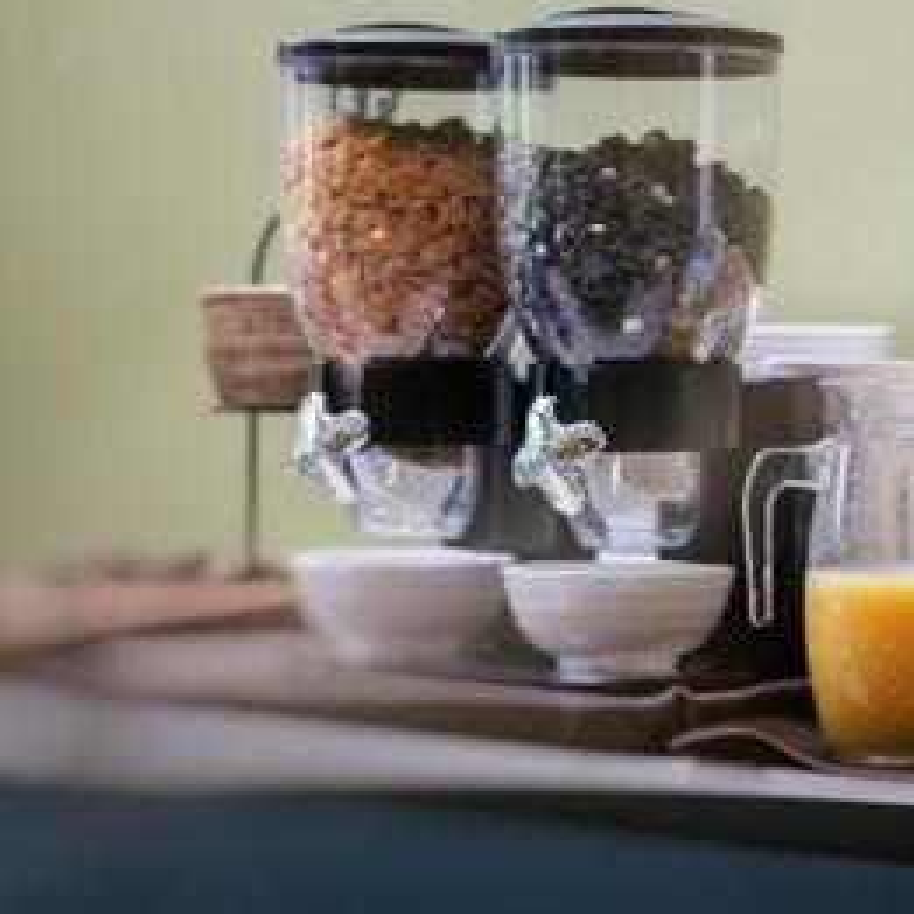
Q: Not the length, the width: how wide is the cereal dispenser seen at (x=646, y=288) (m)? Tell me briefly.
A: Roughly 0.14 metres.
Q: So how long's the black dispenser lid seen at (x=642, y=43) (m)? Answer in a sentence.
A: It's about 0.16 metres long.
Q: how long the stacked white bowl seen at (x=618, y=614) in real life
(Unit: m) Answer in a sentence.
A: I'd say 0.12 metres.
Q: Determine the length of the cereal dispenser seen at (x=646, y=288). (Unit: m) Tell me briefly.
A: Looks like 0.38 metres.
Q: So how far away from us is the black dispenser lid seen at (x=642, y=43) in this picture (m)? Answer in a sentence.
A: The depth is 2.33 metres.
